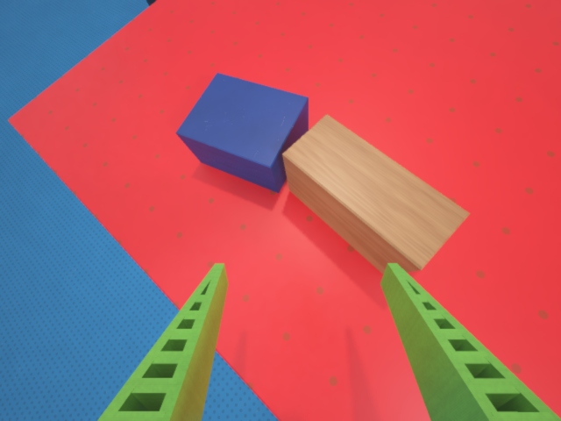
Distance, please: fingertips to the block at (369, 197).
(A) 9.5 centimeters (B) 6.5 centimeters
B
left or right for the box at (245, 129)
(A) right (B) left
B
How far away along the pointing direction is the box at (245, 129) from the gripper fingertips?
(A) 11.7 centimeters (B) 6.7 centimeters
A
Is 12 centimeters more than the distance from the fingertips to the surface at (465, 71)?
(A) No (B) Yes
A
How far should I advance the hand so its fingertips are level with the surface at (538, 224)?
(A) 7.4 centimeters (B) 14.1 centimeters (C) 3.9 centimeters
A
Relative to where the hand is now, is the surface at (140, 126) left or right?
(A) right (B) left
B
